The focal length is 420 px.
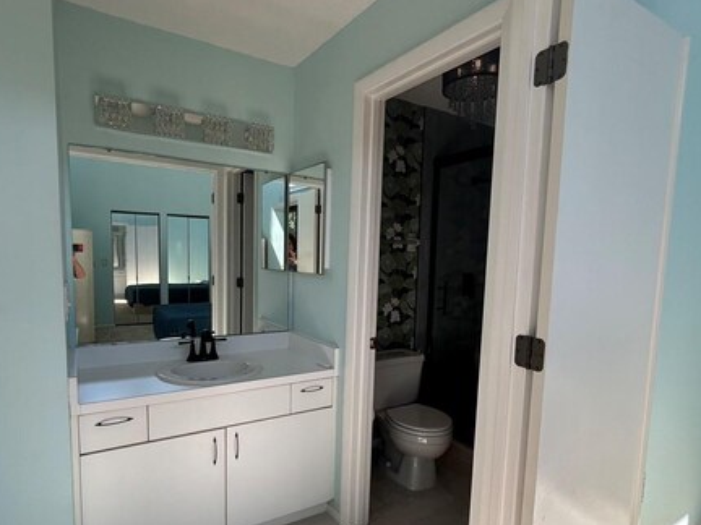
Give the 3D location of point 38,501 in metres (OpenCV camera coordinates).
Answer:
(-1.07, 0.82, 1.39)

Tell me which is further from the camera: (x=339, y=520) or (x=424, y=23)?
(x=339, y=520)

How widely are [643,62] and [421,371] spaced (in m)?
2.15

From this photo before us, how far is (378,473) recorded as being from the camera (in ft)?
8.47

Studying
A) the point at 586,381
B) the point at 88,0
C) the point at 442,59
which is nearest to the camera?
the point at 586,381

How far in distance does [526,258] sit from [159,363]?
1.82 metres

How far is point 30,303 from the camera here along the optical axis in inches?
53.6

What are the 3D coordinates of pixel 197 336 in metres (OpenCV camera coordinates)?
(-0.82, 0.41, 2.25)

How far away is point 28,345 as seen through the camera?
1.36m

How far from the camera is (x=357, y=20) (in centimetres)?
204

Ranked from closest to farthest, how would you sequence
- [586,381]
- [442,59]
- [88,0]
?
[586,381]
[442,59]
[88,0]

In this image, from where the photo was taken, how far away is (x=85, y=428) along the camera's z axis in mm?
1489

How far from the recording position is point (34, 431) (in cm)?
138

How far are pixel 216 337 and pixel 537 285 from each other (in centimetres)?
174

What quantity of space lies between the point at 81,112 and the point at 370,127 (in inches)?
50.9

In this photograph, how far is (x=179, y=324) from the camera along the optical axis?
87.8 inches

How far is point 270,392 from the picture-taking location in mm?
1888

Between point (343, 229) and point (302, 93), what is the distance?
2.92ft

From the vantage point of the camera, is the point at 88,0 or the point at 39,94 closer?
the point at 39,94

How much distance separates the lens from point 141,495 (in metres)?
1.61

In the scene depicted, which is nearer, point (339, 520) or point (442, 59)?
point (442, 59)

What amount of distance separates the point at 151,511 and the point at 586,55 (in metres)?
2.14

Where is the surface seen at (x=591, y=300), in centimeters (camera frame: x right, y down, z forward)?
(69, 11, 120)
